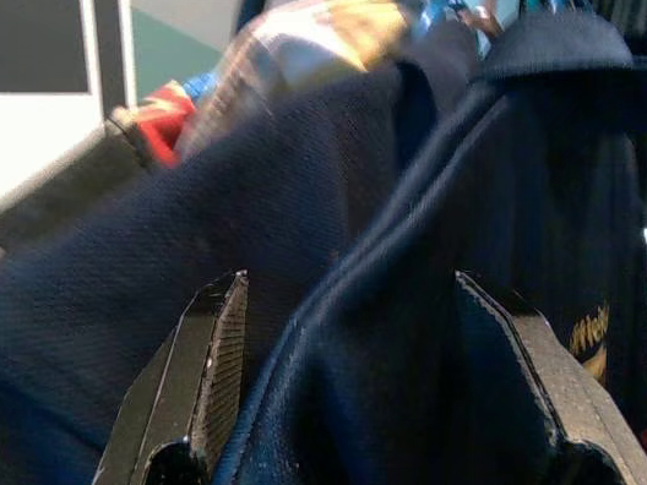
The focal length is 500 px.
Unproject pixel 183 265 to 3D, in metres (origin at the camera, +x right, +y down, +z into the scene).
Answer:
(-0.028, 0.004, 0.098)

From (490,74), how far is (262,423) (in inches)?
4.04

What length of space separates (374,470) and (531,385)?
3.5cm

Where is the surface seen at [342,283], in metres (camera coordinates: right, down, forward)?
(0.003, 0.007, 0.093)

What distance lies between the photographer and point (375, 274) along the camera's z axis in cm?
9.6

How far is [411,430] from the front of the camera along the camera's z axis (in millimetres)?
103

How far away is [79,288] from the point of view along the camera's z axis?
0.089 metres

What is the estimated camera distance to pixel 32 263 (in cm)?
9.6

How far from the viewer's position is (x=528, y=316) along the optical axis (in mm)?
86

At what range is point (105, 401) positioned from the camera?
0.289 feet

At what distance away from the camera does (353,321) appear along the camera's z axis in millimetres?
93

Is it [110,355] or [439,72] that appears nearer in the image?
[110,355]

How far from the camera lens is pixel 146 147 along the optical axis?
0.113m

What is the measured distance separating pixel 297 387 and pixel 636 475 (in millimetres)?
47

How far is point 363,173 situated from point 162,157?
50mm

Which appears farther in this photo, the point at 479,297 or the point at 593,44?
the point at 593,44

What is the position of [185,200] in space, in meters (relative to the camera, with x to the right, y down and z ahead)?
(-0.030, -0.009, 0.107)

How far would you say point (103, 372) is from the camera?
0.089 metres

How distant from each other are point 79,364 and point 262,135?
0.062 metres

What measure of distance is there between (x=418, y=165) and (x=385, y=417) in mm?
52
